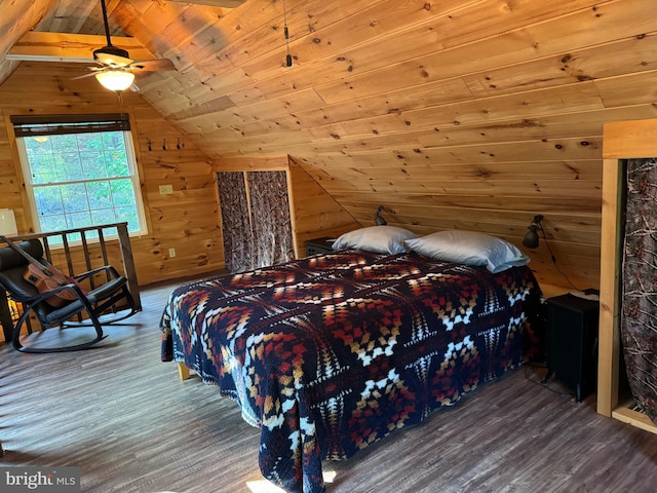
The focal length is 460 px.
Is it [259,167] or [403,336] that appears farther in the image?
[259,167]

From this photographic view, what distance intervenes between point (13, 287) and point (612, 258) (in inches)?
162

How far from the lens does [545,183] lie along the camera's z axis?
2.74 meters

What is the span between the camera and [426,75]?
2352mm

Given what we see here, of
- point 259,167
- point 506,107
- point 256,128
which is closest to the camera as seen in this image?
point 506,107

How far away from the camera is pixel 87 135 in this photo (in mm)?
5055

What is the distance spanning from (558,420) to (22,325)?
13.6 feet

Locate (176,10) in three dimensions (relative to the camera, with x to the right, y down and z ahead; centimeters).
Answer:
(-105, -162, 315)

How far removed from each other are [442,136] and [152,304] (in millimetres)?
3468

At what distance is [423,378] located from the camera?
2.39 m

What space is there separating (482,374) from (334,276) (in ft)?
3.49

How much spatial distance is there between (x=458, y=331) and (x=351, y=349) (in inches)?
28.5

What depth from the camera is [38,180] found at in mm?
4852

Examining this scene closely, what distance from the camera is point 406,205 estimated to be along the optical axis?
4.03 m

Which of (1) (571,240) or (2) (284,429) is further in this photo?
(1) (571,240)

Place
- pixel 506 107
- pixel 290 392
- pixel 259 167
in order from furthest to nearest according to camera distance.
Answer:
pixel 259 167, pixel 506 107, pixel 290 392

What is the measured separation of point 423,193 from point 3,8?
9.23 ft

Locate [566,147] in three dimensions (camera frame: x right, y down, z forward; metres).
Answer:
(1.23, -0.51, 2.37)

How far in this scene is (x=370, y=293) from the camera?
2527 mm

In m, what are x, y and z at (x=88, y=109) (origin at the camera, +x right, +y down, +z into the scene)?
(-2.60, -1.49, 4.97)

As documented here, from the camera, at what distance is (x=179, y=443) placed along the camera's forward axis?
2414 millimetres

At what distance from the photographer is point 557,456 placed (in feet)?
6.93

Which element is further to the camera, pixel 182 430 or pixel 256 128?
pixel 256 128
